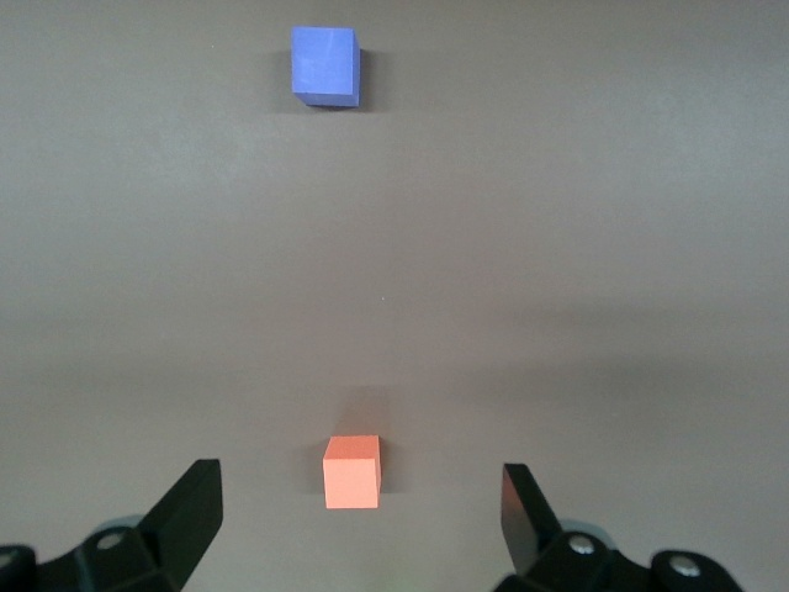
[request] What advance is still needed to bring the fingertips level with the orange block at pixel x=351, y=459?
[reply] About 372 mm
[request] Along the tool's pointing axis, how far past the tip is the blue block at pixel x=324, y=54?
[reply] About 327 mm
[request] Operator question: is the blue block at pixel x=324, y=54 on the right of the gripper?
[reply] No
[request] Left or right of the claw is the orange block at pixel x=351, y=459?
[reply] Left
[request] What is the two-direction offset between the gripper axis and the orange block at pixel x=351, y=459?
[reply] Left: 39 mm, down: 172 mm
